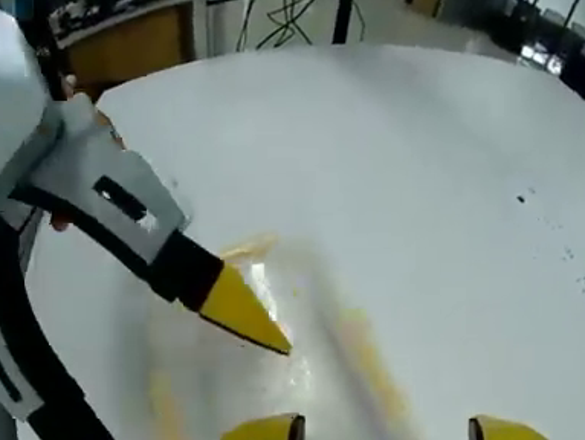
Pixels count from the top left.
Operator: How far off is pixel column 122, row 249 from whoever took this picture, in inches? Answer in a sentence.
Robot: Pixel column 122, row 249 lies at roughly 4 inches from the camera.
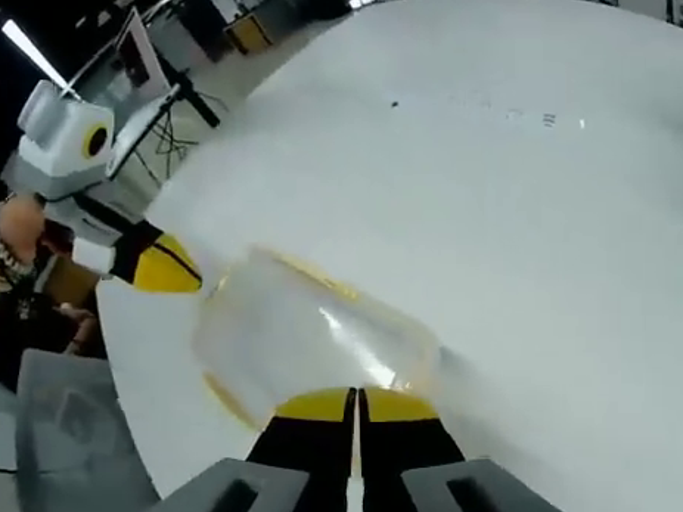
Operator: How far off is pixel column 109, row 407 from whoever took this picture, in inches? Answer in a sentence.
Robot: Pixel column 109, row 407 lies at roughly 14 inches from the camera.
